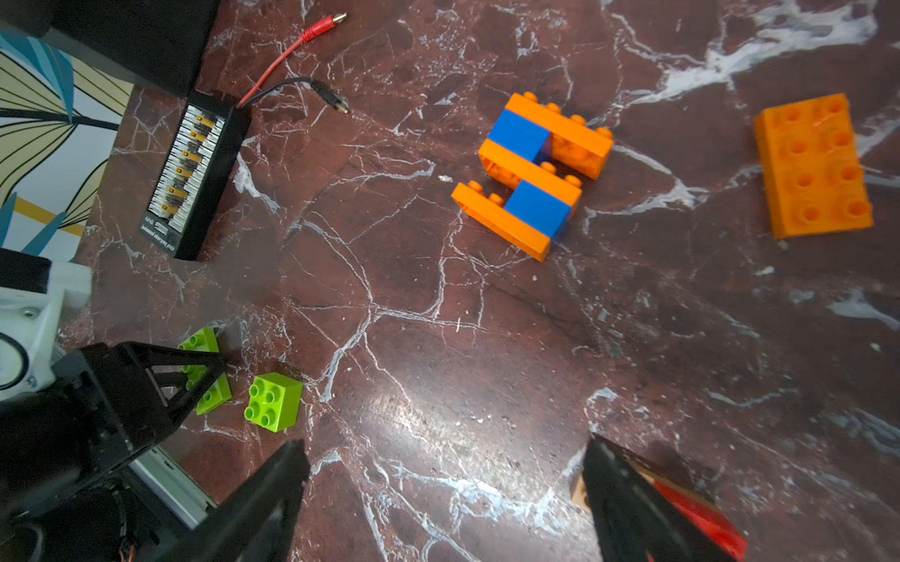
Which side edge of the image, left or right, would the board seen at (x=195, y=175) reach if pushed sideways along the longest route out?
Options: right | left
right
Which way should the camera pan to bring the small lime brick seen at (x=272, y=401) to the middle of the frame: right or left?
Options: right | left
left
If the image were mirrored left-to-right, which side would the orange brick seen at (x=813, y=165) be on relative to the small lime brick seen at (x=272, y=401), right or left?
Options: right | left
left
If a crop mistakenly cut the orange brick seen at (x=813, y=165) out of the photo, which half was kept, right or left?
Options: right | left
left
If this photo were rotated 180 degrees, which would then sit nearer the bottom edge, the orange brick seen at (x=813, y=165) or the small lime brick seen at (x=272, y=401)?
Options: the small lime brick | the orange brick
the orange brick
